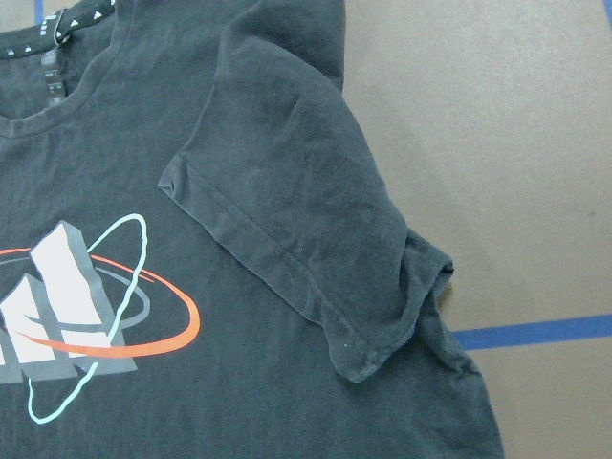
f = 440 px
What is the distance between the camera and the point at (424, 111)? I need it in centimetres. 24.9 cm
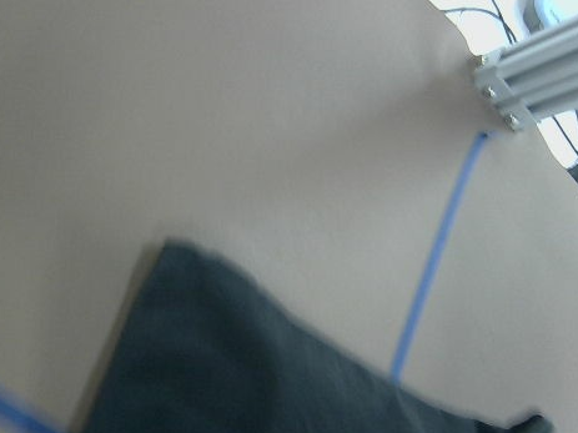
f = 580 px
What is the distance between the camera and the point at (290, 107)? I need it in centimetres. 37.1 cm
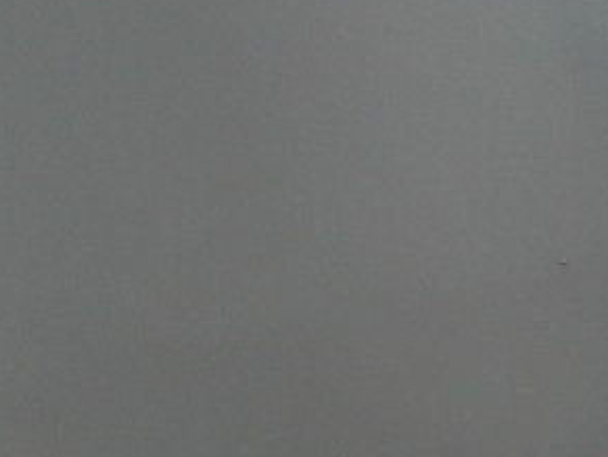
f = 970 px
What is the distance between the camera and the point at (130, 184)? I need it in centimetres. 37.2 cm
